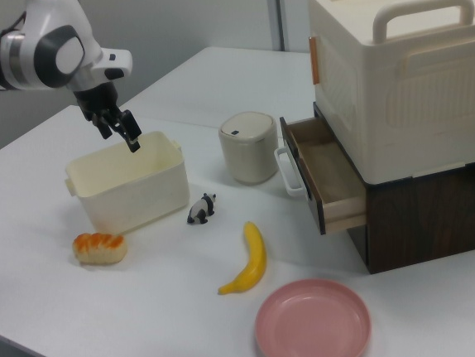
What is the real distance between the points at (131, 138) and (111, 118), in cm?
5.6
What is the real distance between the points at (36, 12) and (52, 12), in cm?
2.3
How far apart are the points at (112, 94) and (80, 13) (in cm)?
16.5
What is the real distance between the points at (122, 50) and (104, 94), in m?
0.089
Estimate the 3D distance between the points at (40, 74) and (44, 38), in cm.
5.6
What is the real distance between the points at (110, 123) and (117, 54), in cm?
13.9
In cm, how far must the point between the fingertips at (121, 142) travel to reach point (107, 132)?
4.4
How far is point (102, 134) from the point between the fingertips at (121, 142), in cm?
4.7
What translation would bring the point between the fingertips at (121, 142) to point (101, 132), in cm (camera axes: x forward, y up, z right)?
0.3, 2.3, -4.3
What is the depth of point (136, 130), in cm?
100.0
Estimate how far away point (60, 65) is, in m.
0.801
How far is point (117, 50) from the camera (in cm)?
95.1
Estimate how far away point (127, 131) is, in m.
0.981
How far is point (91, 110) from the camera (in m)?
0.963
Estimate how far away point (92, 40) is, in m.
0.898
